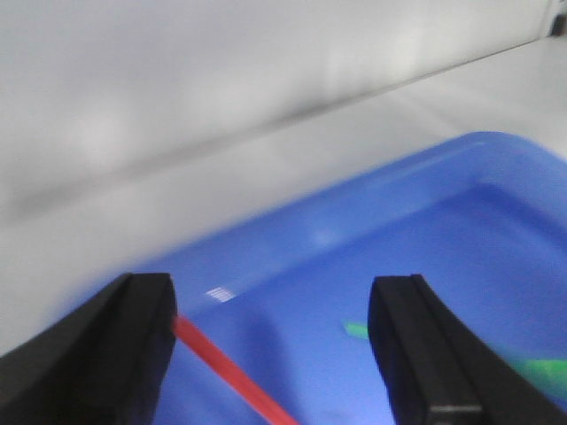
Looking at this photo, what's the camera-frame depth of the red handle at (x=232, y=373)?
8.7 in

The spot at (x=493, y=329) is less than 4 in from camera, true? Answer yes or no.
no

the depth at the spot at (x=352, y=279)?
10.4 in

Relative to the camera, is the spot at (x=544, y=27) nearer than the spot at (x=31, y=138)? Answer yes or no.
no

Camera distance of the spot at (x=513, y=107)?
16.2 in

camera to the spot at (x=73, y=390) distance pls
2.9 in

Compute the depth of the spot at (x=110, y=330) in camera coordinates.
3.5 in

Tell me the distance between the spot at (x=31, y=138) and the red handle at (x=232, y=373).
8.9 in

